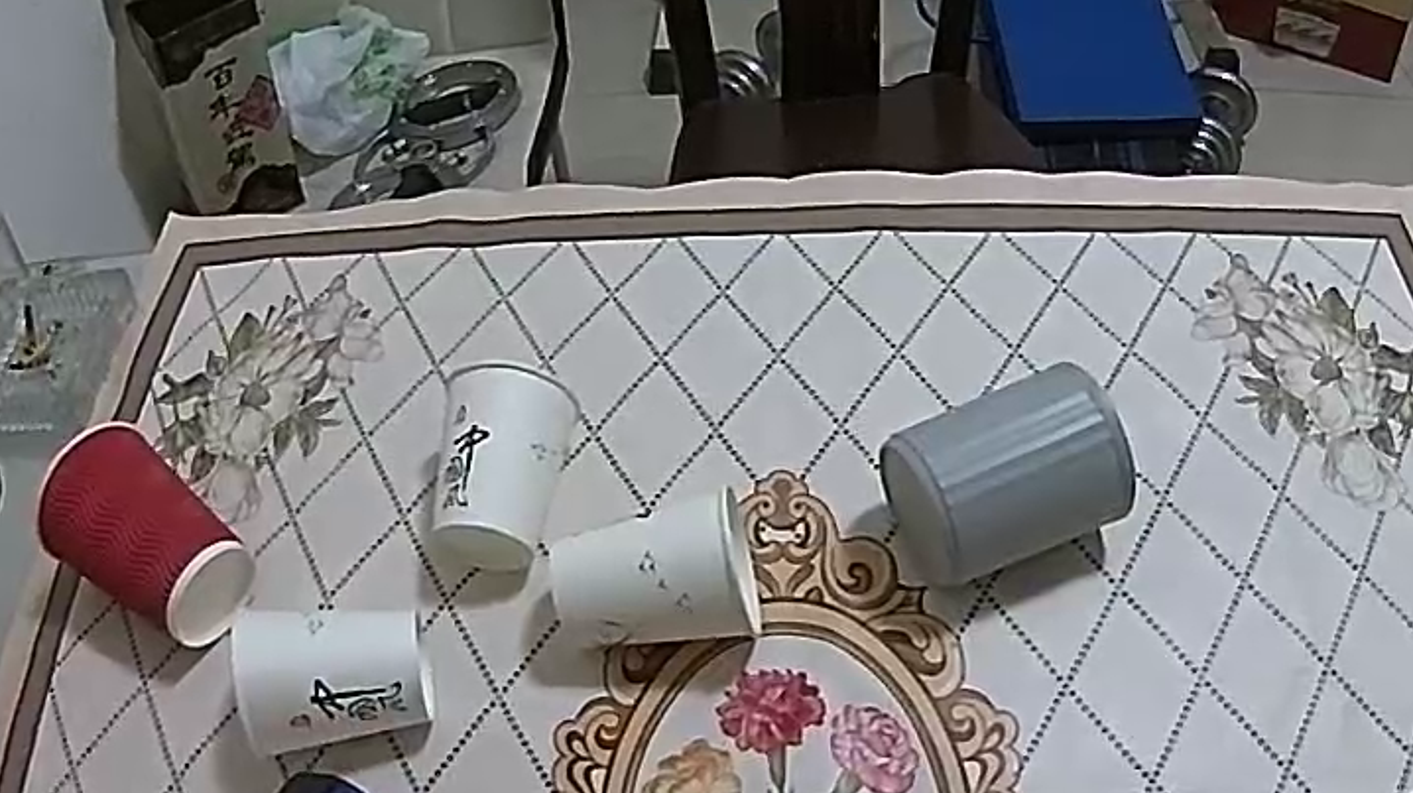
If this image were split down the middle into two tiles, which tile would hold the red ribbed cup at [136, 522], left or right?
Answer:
Left
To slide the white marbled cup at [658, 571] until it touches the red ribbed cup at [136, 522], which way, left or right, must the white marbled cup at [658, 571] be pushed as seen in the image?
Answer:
Left
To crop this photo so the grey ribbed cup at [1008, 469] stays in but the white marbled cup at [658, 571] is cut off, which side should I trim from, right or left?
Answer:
Left
